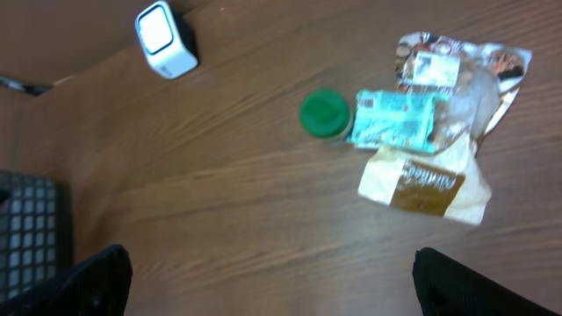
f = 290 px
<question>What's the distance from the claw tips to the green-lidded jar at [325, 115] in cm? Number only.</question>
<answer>30.2</answer>
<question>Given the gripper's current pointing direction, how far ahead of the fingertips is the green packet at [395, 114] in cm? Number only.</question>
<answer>27.9</answer>
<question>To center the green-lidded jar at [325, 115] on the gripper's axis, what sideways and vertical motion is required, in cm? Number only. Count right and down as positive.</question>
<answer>[6.0, 3.5]</answer>
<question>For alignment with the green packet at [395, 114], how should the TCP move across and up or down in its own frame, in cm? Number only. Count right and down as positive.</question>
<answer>[14.6, 3.0]</answer>
